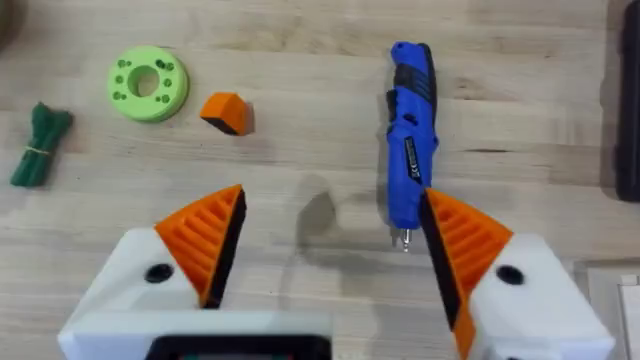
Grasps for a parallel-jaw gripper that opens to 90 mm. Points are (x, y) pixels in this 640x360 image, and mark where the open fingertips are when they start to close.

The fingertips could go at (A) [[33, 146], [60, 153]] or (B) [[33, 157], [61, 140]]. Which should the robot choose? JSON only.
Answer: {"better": "A", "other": "too_narrow"}

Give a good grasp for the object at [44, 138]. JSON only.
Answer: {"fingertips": [[24, 142], [70, 154]]}

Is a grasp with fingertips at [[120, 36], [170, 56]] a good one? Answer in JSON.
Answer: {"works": false, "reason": "finger_hits_object"}

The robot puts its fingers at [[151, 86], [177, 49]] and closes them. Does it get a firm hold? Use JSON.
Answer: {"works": true}

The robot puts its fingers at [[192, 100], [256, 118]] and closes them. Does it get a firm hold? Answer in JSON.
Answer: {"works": true}

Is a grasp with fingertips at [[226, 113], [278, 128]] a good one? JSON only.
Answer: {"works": false, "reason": "finger_hits_object"}

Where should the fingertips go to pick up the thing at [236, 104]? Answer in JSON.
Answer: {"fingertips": [[216, 146], [233, 75]]}

